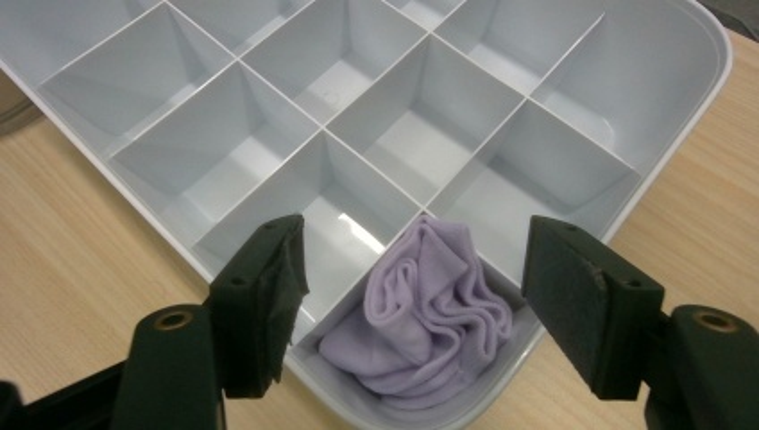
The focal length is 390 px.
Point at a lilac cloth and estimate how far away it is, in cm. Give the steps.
Location: (417, 343)
Endpoints: (376, 391), (475, 255)
Size in pixels = √((475 - 376)² + (391 - 255)²) = 168 px
Real size ≈ 7.1 cm
Distance = focal length × real size / size in pixels = 390 × 7.1 / 168 = 16.5 cm
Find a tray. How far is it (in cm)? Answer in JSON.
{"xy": [362, 113], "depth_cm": 20.5}
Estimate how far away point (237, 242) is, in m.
0.189
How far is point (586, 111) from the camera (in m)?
0.251
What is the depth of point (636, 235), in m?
0.224
